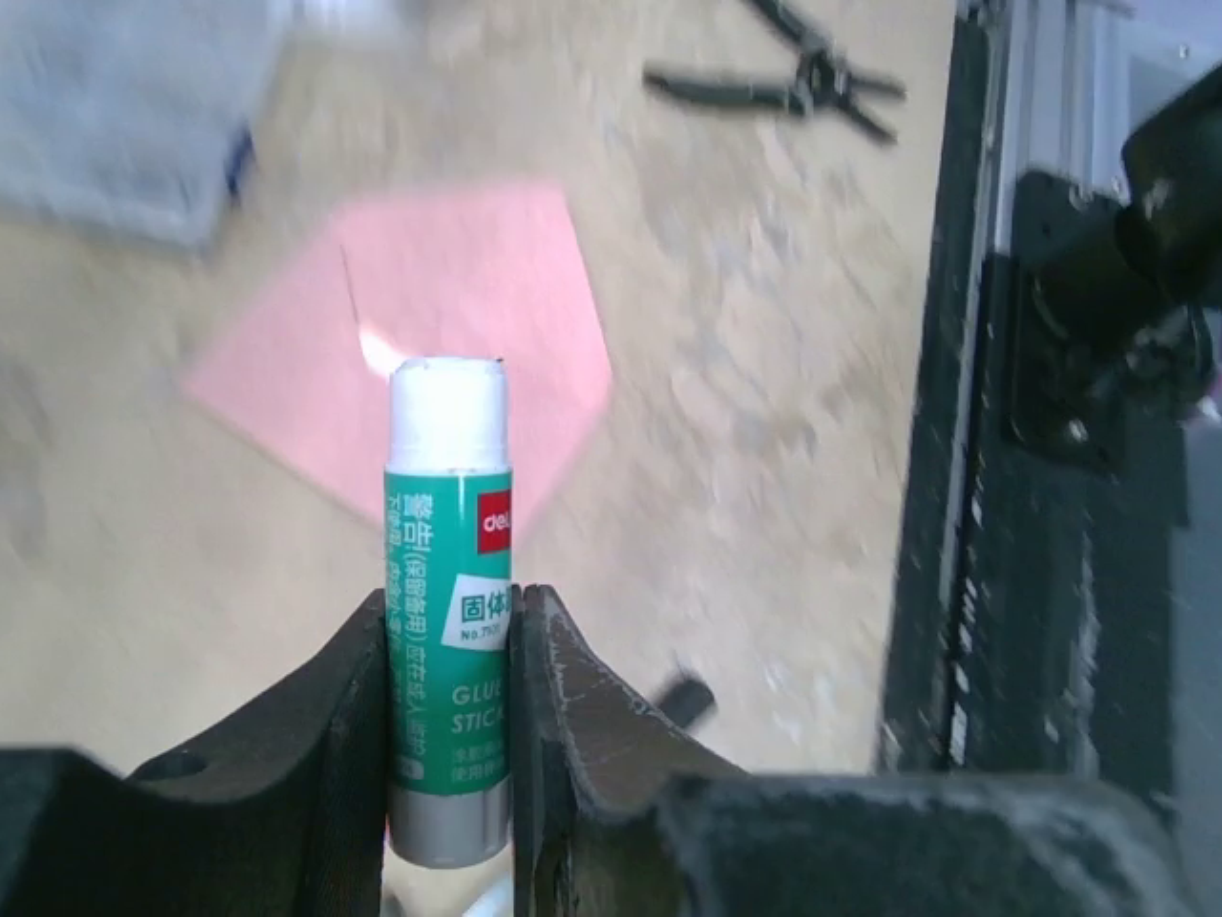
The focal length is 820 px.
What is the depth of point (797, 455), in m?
0.414
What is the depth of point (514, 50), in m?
0.470
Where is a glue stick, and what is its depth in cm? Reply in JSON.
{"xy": [447, 520], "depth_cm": 11.7}
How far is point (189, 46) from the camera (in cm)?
38.1
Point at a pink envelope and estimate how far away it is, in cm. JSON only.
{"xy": [442, 272], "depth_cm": 40.7}
